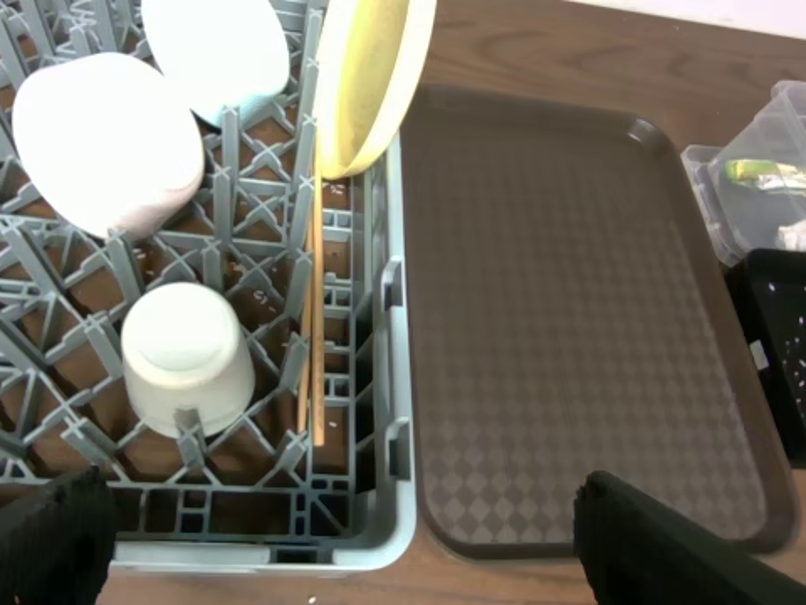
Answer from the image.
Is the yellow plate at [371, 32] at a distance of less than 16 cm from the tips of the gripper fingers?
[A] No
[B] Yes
[A] No
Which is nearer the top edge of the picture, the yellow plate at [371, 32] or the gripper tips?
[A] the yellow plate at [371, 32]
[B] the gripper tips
[A] the yellow plate at [371, 32]
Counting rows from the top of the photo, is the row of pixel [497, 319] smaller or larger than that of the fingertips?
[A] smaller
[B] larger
[A] smaller
